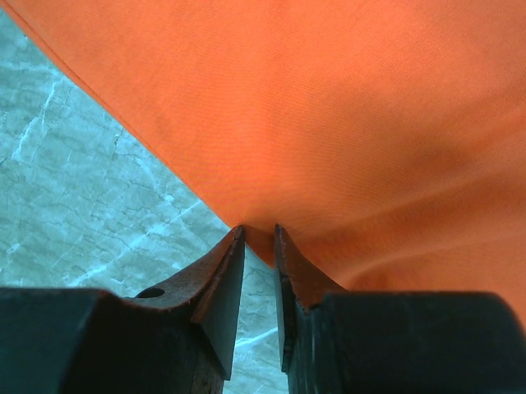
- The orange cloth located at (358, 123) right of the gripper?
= yep
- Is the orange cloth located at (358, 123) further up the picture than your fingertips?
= yep
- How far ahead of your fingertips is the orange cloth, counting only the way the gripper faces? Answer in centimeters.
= 2.5
